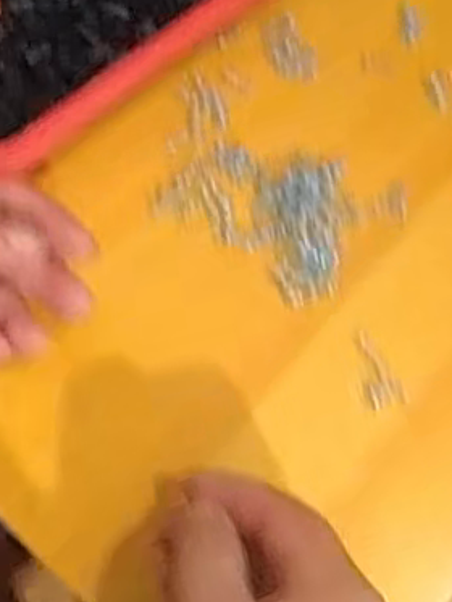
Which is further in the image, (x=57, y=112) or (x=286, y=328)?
(x=286, y=328)

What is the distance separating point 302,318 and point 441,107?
129 mm

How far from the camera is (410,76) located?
433 mm

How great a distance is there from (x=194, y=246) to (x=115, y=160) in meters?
0.06

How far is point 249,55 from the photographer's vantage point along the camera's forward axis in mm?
428

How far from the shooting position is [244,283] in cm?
39.2

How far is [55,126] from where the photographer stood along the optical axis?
1.103ft

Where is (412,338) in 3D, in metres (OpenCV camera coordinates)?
(0.079, 0.015, 0.390)

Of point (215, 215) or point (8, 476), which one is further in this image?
point (215, 215)

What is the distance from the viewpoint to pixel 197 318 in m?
0.39

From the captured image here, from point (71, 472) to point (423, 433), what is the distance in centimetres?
14.1

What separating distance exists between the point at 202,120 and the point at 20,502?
0.19 metres

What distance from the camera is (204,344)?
384mm

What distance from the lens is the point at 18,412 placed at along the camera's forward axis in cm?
36.6

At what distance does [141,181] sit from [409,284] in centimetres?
12.7

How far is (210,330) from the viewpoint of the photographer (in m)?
0.39

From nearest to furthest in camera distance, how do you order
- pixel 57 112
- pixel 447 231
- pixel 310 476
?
pixel 57 112 → pixel 310 476 → pixel 447 231

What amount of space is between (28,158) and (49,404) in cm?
10.1

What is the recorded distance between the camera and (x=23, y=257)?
325 millimetres

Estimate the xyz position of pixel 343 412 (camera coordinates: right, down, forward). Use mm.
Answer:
(47, 44, 377)

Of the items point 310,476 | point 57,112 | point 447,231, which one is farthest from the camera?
point 447,231

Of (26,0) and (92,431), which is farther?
(26,0)

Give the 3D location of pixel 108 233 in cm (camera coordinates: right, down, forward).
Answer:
(-5.2, -3.0, 39.5)
